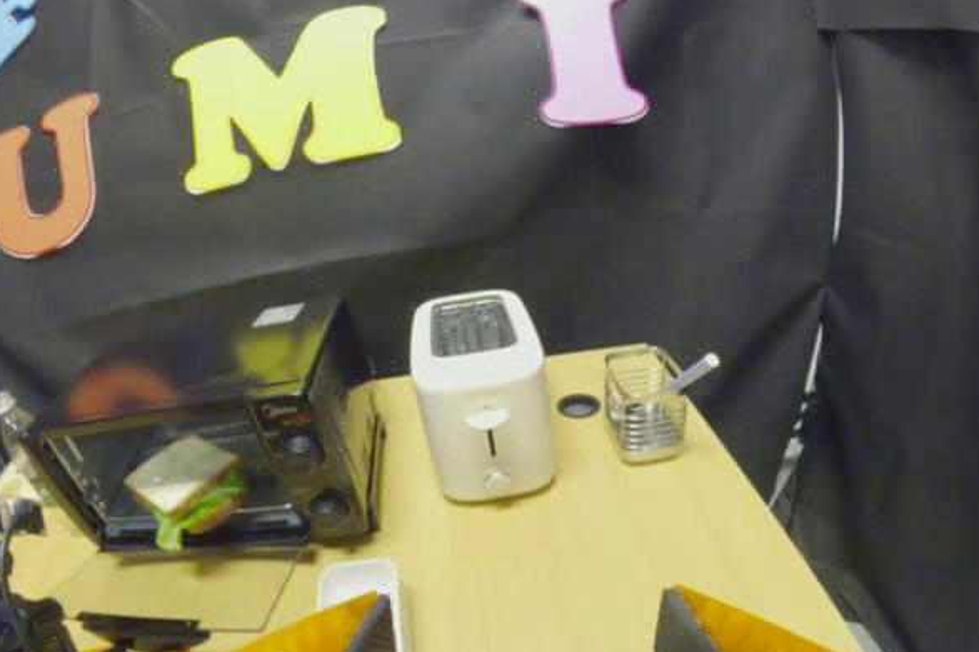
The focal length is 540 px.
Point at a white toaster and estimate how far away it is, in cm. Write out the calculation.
Location: (477, 376)
Edges: (418, 405), (545, 386)
Size in the image = sqrt((545 - 418)**2 + (405 - 386)**2) = 128 px
Actual size ~ 11.6 cm
Distance = focal length * actual size / size in the image = 540 * 11.6 / 128 = 48.9 cm
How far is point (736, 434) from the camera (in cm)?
102.2
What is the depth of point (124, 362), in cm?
50.9
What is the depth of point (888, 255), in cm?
66.6
